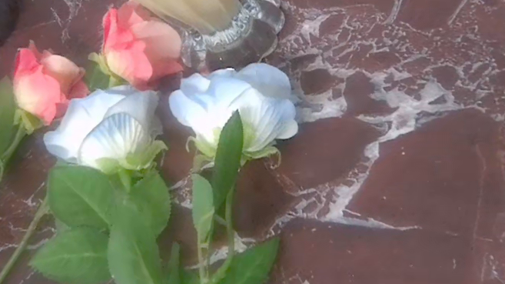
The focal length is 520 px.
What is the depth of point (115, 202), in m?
0.361
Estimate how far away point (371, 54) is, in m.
0.374
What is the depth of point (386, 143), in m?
0.339
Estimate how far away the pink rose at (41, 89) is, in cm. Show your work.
Actual size ≈ 5.2 cm
Edge pixels: (27, 112), (62, 57)
Size in the image = √((62 - 27)² + (112 - 57)²) = 65 px
Depth = focal length · actual size / size in the image = 520 · 5.2 / 65 = 41.6 cm
